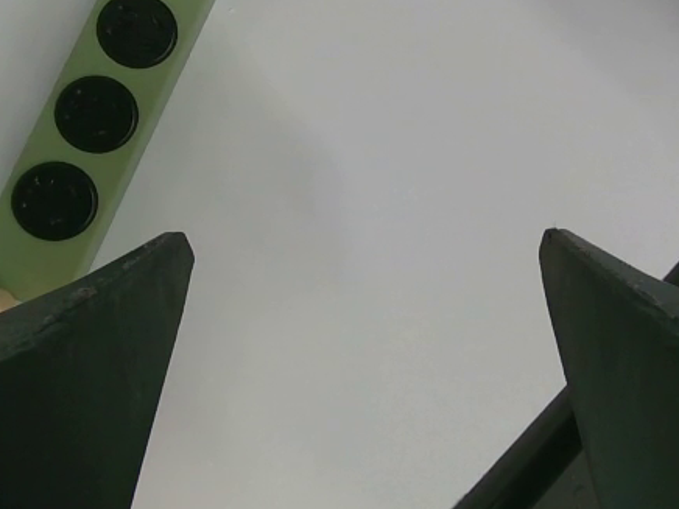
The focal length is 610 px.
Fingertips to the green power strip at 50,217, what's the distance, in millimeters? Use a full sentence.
The green power strip at 50,217 sits 201 mm from the gripper's fingertips.
